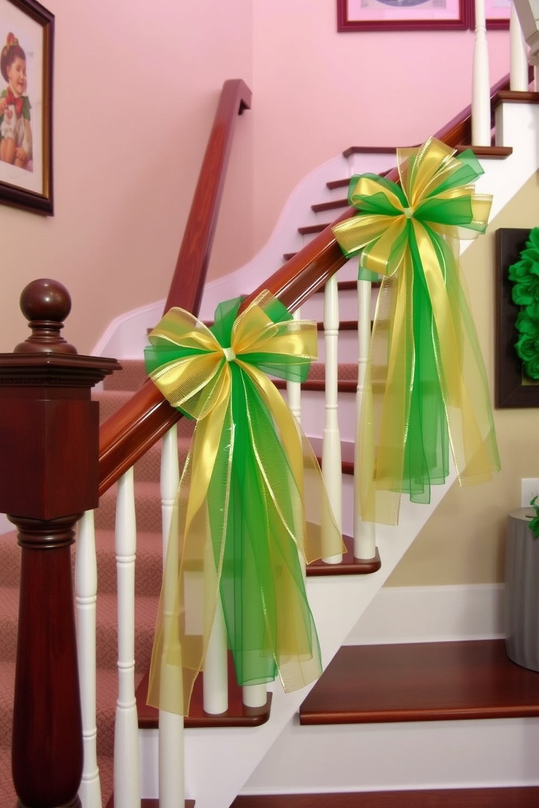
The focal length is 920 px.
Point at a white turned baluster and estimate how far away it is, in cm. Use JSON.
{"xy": [331, 413], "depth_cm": 246.7}
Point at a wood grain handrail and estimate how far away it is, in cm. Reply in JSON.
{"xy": [283, 286], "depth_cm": 229.7}
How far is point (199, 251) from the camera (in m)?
3.28
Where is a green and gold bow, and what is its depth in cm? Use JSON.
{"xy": [238, 502], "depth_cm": 213.3}
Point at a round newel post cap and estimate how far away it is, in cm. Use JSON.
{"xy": [45, 317], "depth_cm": 180.6}
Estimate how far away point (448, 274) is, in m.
2.41
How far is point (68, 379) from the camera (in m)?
1.82
